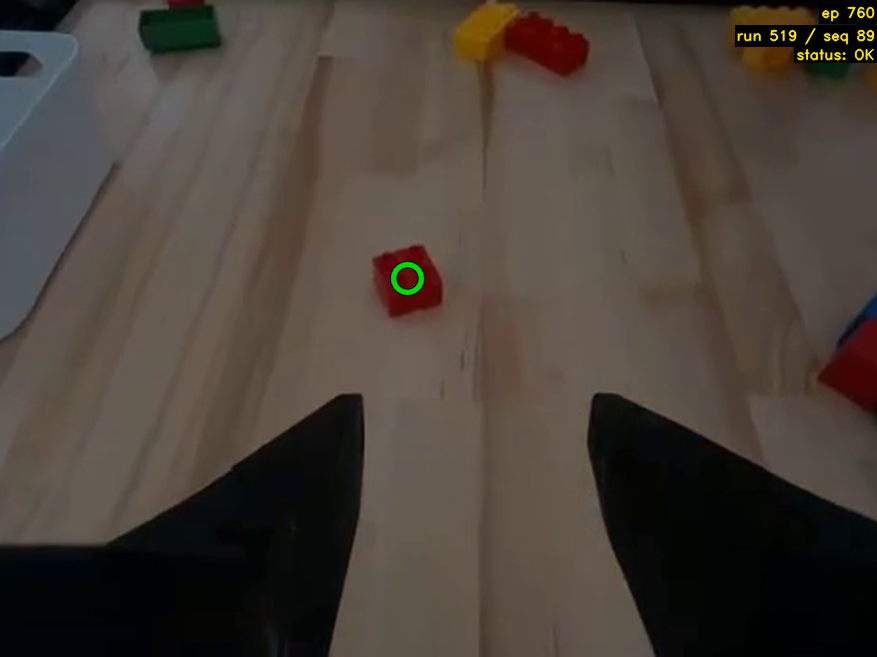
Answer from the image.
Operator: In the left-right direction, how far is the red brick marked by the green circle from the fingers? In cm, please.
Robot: 2.3 cm to the left.
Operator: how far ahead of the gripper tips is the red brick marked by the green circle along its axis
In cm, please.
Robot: 23.6 cm.
